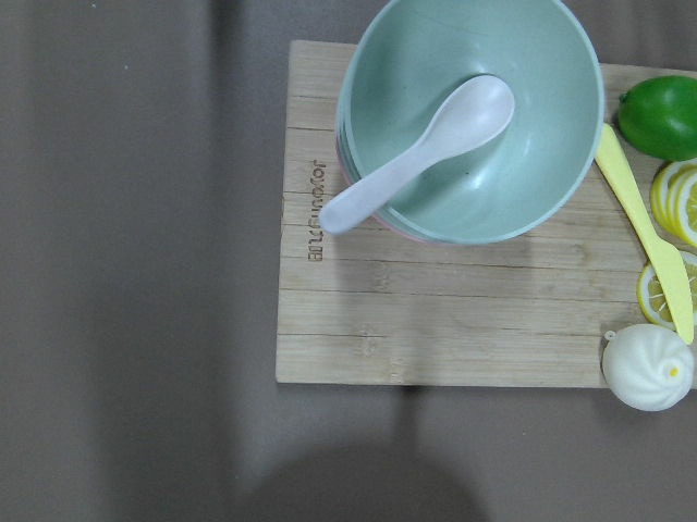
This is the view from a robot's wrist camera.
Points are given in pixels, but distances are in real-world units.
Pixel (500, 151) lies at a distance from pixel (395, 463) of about 0.225 meters.
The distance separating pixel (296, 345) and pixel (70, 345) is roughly 0.154 meters.
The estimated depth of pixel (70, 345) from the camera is 0.342 meters.
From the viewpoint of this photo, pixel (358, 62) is 0.244 meters away.
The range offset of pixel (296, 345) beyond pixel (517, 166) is 0.048 meters.
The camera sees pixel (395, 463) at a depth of 0.358 meters.
